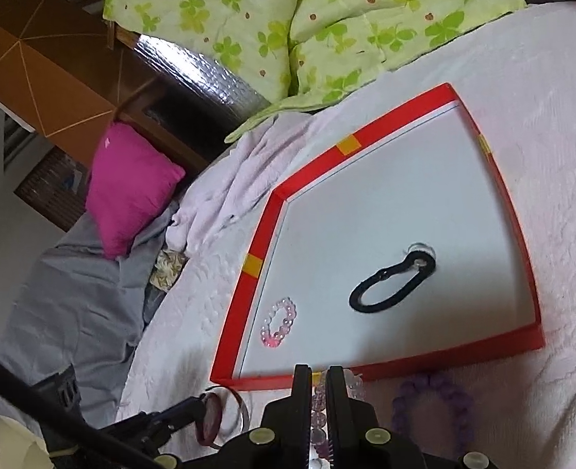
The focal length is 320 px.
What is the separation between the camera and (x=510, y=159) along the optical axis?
0.198m

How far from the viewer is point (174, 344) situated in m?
0.486

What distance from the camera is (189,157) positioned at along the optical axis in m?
1.029

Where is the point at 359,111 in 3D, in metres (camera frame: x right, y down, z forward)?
(0.113, -0.206, 0.489)

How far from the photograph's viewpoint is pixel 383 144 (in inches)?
13.11

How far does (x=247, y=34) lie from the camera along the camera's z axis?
2.546ft

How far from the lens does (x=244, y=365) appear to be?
0.282 metres

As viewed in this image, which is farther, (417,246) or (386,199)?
(386,199)

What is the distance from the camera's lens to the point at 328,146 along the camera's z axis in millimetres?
494

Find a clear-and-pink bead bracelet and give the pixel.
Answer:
[321, 418]

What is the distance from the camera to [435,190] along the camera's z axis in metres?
0.230

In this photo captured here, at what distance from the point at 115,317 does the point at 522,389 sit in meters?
0.918

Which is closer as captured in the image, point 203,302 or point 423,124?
point 423,124

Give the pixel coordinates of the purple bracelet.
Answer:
[433,407]

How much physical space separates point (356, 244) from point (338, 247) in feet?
0.068

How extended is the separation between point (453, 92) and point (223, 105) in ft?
3.221

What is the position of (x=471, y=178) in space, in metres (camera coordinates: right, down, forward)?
(0.136, -0.047, 0.209)

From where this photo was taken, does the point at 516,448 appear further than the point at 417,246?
No

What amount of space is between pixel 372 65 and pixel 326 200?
40.2 cm
